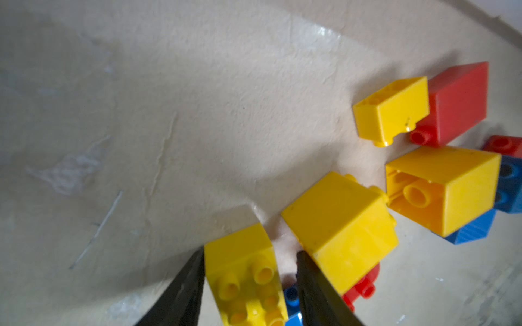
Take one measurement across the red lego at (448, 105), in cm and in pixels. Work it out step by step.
Physical size ≈ 4.2 cm
Edges: (447, 143), (450, 67)
Size in the image = √((450 - 447)² + (143 - 67)²) = 76 px
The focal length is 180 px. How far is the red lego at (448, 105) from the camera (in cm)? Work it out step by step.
Depth = focal length · physical size / size in the image = 180 · 4.2 / 76 = 9.9 cm
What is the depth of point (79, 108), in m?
0.068
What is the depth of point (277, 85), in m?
0.086
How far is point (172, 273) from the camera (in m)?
0.095
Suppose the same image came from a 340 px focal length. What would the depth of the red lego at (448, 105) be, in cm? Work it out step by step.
Depth = focal length · physical size / size in the image = 340 · 4.2 / 76 = 18.8 cm
